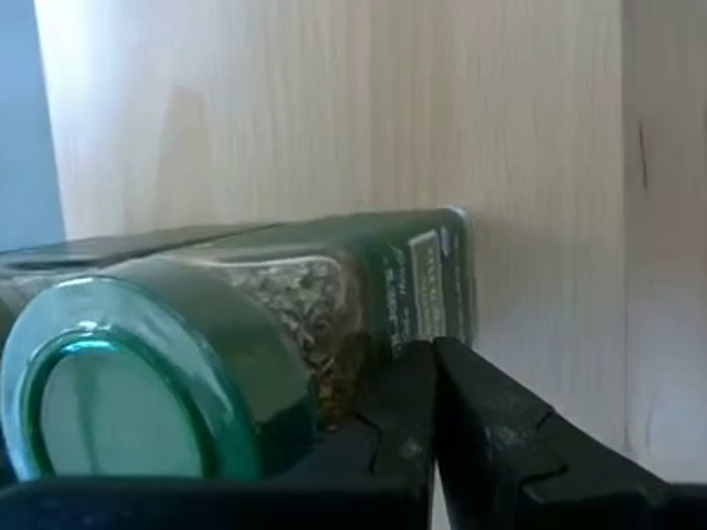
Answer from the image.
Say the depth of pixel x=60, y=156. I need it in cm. Somewhere near 21.5 cm.
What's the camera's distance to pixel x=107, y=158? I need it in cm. Approximately 20.6 cm.
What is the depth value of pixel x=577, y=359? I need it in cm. It's 15.1 cm away.
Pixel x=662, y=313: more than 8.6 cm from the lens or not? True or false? True
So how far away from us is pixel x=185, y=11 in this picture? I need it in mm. Pixel x=185, y=11 sits about 184 mm away.
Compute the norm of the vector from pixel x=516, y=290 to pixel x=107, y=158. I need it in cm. roughly 14.5 cm
